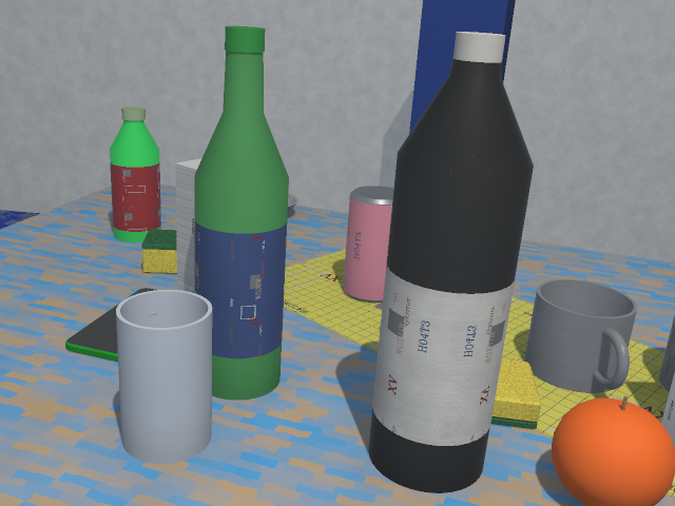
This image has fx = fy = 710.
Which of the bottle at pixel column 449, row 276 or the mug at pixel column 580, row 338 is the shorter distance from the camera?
The bottle is closer.
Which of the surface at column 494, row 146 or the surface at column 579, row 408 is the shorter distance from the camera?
The surface at column 494, row 146 is closer.
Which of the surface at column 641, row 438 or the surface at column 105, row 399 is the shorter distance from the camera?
The surface at column 641, row 438 is closer.
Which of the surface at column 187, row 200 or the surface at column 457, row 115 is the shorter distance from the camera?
The surface at column 457, row 115 is closer.
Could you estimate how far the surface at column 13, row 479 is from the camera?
Its depth is about 48.5 centimetres.
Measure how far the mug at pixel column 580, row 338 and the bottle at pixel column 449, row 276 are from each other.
Around 24.5 centimetres, point to point.
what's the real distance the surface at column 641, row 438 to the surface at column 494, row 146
approx 21.7 centimetres
